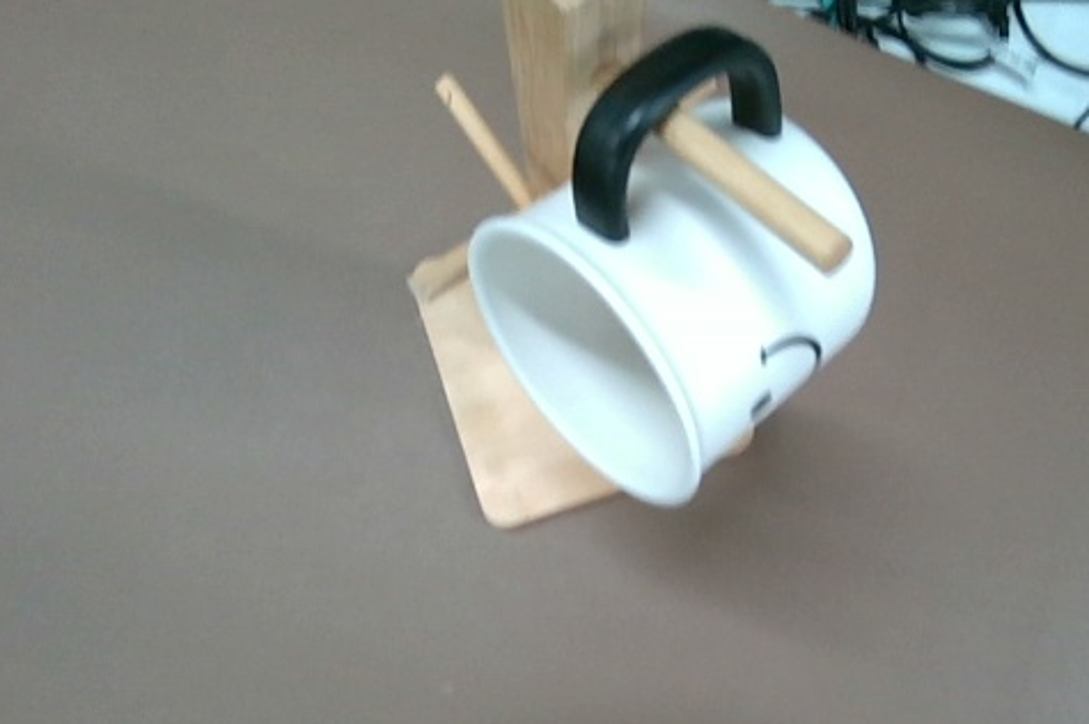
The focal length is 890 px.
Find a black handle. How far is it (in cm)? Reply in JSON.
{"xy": [679, 65], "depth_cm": 20.1}
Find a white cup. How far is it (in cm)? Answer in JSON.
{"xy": [659, 340], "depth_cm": 21.5}
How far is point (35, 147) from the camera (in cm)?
51.3
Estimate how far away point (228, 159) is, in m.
0.523
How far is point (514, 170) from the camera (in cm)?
34.6
